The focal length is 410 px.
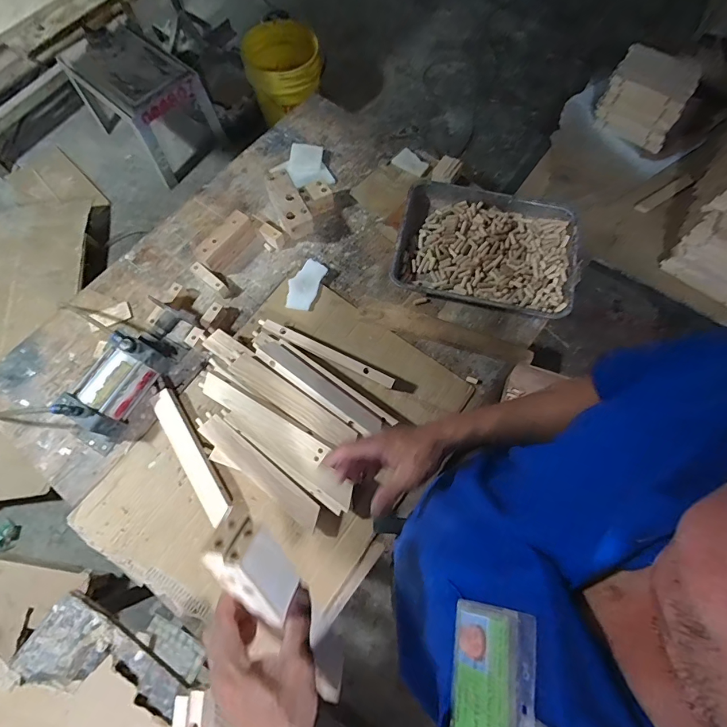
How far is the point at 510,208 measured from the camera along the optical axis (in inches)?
37.07

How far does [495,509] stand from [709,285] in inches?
64.18

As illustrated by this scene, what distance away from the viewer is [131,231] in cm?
194.5

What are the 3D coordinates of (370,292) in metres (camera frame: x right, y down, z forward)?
(0.016, -0.158, 0.913)

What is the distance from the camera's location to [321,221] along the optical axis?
3.210ft

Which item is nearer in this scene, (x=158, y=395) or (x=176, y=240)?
(x=158, y=395)

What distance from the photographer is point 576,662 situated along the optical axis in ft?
0.677

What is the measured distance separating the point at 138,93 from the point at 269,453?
188.9 cm

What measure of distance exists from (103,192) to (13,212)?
0.389m

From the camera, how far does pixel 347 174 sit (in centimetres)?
107.6

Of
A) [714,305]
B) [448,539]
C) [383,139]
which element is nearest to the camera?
[448,539]

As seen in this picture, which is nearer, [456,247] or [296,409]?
[296,409]

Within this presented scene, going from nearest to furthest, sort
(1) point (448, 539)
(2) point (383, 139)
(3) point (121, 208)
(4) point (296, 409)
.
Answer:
(1) point (448, 539) < (4) point (296, 409) < (2) point (383, 139) < (3) point (121, 208)

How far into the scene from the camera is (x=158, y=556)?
2.480ft

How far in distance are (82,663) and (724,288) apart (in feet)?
6.663

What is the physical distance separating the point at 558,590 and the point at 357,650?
1.342 metres

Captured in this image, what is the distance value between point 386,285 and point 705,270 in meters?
1.274

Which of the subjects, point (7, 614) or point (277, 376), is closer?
point (277, 376)

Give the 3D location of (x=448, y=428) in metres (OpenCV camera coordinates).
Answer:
(0.108, 0.082, 0.521)

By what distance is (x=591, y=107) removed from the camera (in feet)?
5.468

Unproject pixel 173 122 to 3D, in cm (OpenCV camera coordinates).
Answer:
(-101.5, -128.5, 219.7)

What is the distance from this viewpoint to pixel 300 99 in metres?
1.800

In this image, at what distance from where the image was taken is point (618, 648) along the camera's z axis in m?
0.207
